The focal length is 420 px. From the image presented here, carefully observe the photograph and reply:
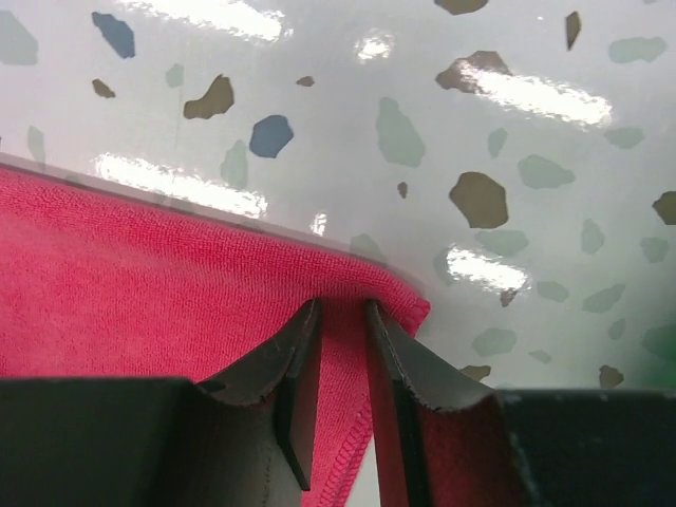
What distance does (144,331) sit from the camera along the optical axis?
0.550 ft

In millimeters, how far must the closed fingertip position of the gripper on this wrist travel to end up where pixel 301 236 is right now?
30

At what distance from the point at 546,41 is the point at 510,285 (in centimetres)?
7.6

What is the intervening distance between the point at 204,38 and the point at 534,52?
9.8cm

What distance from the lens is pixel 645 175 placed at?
12.5 centimetres

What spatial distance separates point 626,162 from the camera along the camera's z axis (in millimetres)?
124

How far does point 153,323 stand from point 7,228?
6.4cm

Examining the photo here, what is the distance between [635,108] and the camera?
0.389 feet

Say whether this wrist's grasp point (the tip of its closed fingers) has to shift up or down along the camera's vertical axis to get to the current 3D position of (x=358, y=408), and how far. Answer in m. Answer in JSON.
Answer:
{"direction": "down", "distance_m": 0.041}

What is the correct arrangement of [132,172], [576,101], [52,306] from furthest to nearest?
[52,306] → [132,172] → [576,101]

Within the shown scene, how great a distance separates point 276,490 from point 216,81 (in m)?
0.116

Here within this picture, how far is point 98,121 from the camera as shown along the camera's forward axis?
14.0 centimetres

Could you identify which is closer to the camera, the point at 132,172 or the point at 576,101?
the point at 576,101

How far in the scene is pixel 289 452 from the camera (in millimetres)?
84

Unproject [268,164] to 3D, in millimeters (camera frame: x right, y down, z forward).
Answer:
(-26, -32, 138)

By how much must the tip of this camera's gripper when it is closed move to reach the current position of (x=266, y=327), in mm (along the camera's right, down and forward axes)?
(-29, 8, 9)

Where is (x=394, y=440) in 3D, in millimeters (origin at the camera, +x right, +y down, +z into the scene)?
(9, 35, 80)

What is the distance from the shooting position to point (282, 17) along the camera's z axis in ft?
0.397

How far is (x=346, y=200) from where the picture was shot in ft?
0.457

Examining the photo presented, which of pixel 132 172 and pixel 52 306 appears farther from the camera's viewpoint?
pixel 52 306

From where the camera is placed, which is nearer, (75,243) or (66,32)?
(66,32)

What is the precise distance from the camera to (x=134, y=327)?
0.167m

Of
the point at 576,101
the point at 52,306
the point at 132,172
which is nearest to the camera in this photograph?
the point at 576,101

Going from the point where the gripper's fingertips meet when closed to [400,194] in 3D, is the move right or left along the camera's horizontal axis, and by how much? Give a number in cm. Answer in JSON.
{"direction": "right", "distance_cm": 1.9}

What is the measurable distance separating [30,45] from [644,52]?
18.6cm

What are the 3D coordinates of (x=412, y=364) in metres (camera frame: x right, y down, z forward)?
(0.014, 0.022, 0.087)

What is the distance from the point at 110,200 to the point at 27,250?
46 mm
